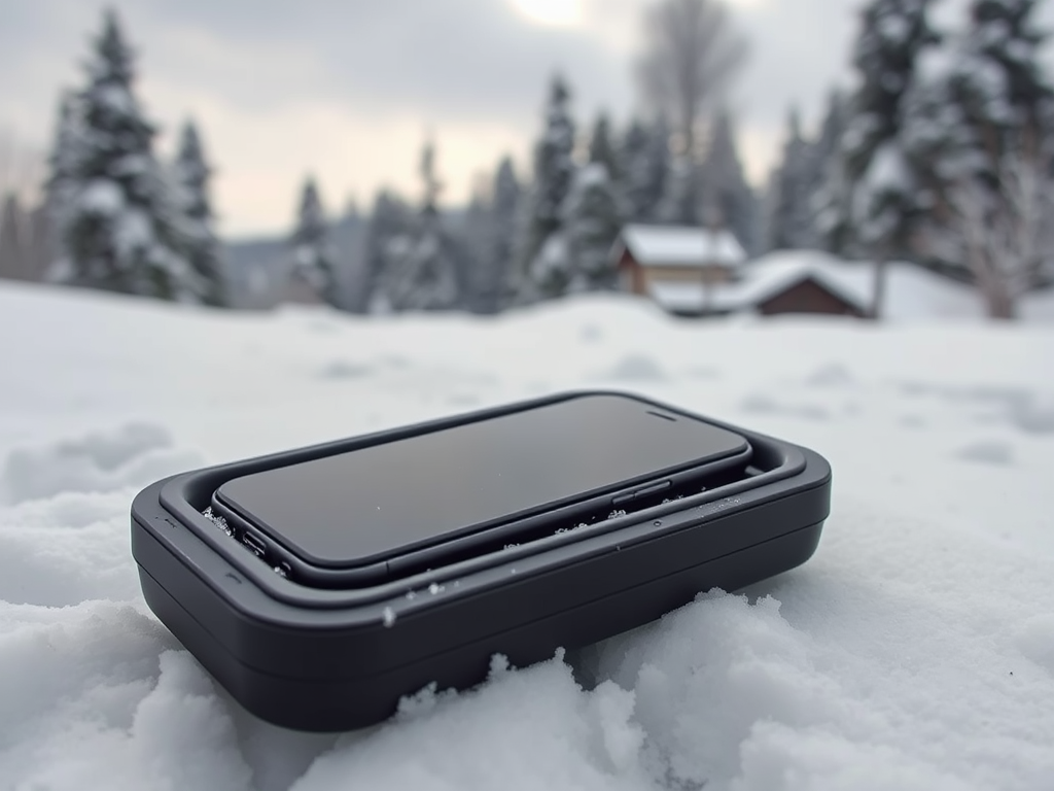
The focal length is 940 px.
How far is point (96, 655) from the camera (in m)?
0.258
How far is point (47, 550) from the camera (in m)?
0.277
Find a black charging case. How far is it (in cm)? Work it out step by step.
Pixel: (453, 598)
Edges: (169, 624), (817, 535)
Size in the image = sqrt((817 - 169)**2 + (624 - 535)**2) = 654 px
True size ~ 17.4 cm
Depth = focal length * true size / size in the image = 940 * 17.4 / 654 = 25.0 cm
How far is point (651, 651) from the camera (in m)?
0.260
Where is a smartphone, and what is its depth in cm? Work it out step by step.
Pixel: (469, 486)
Edges: (242, 532), (739, 436)
Size in the image = sqrt((739 - 242)**2 + (532 - 436)**2) = 506 px
True size ~ 14.4 cm
Depth = focal length * true size / size in the image = 940 * 14.4 / 506 = 26.8 cm
